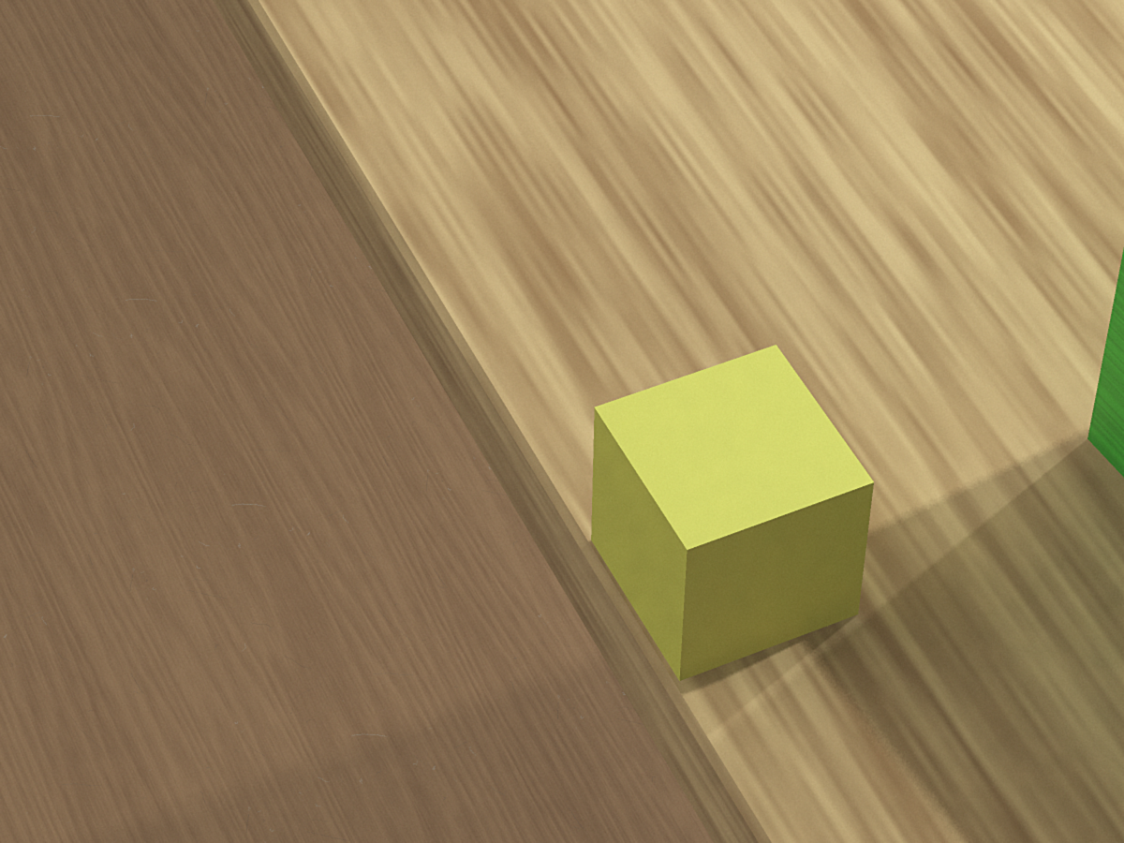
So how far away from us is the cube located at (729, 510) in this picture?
0.75 metres
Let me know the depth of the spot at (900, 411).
0.83 metres
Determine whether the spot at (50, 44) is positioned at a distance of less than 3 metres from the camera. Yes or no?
yes
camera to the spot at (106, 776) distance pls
1.84 metres
